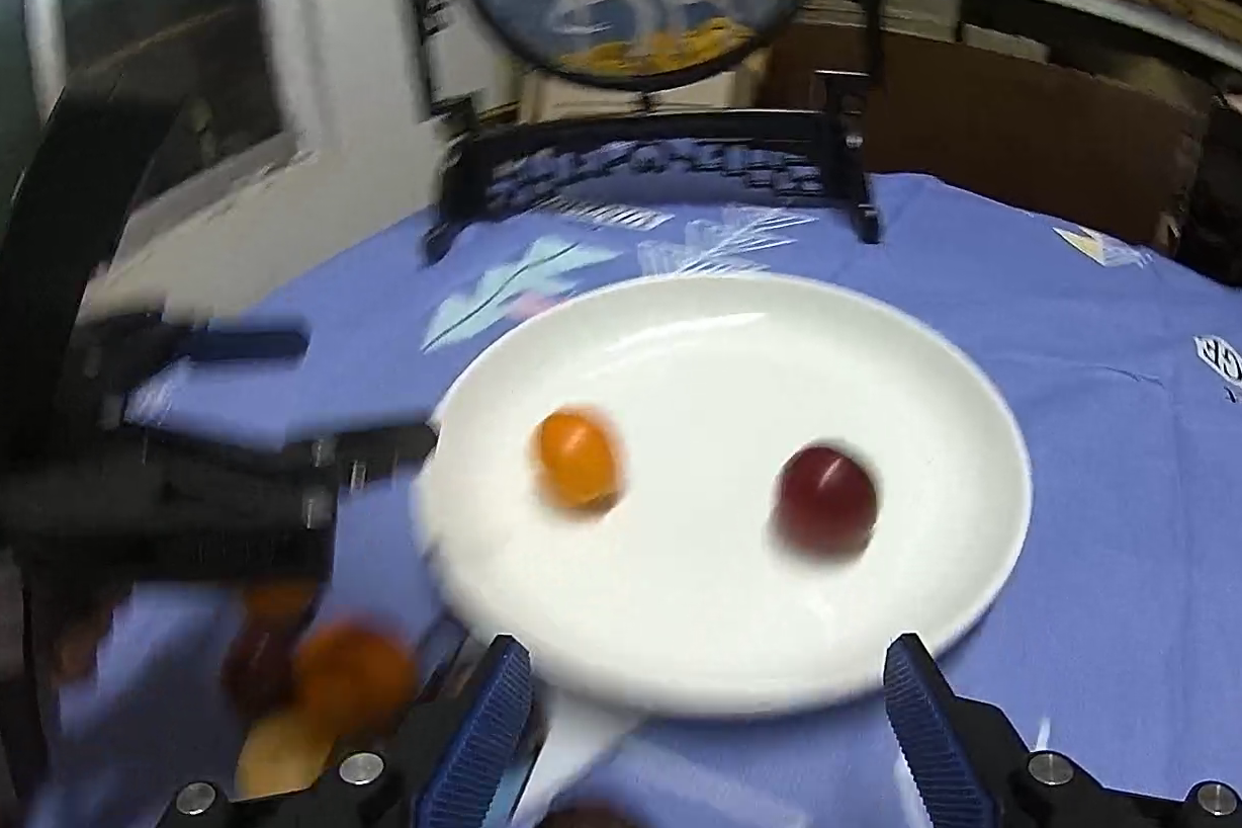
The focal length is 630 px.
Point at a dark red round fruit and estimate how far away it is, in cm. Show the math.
Position in the image: (826, 504)
Endpoints: (819, 552), (835, 447)
Apparent size = sqrt((835 - 819)**2 + (552 - 447)**2) = 106 px
Real size ~ 3.9 cm
Depth = focal length * real size / apparent size = 630 * 3.9 / 106 = 23.2 cm
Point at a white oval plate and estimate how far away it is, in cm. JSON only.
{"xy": [669, 600], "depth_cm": 22.3}
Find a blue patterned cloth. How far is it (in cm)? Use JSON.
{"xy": [1198, 614], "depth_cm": 20.5}
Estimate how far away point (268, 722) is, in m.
0.159
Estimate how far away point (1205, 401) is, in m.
0.303
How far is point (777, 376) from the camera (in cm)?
31.9
